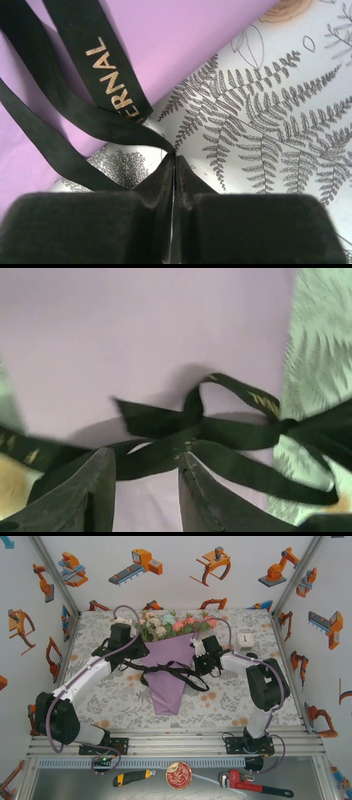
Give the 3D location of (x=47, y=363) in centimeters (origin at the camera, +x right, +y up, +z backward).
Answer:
(-8.4, 2.4, -23.5)

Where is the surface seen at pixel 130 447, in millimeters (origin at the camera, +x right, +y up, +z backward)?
(-34, -35, -266)

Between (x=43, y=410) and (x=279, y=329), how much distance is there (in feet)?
0.743

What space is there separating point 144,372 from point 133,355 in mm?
15

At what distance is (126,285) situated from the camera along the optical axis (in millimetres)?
265

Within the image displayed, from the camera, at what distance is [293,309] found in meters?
0.397

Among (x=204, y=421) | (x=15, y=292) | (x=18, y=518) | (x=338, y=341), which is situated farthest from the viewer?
(x=338, y=341)

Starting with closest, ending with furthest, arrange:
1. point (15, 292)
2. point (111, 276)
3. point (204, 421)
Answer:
point (15, 292) < point (111, 276) < point (204, 421)

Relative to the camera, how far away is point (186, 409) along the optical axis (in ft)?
0.958

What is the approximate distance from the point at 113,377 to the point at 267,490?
0.583 feet

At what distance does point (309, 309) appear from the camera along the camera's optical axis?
0.407 meters

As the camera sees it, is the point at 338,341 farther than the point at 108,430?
Yes

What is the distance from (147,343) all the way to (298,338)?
0.642 ft

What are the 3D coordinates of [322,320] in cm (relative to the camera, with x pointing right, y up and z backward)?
(15.7, 8.6, -41.7)

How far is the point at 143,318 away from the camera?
0.274 meters

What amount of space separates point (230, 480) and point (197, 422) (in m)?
0.062

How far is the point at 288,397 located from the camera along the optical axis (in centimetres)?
39.7

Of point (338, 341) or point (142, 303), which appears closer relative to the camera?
point (142, 303)

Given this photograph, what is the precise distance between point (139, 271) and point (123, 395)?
92mm

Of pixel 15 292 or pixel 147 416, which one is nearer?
pixel 15 292

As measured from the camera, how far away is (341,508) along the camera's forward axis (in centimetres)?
43.6

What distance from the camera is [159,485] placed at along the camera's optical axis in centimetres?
28.4

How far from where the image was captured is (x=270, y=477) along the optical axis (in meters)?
0.338
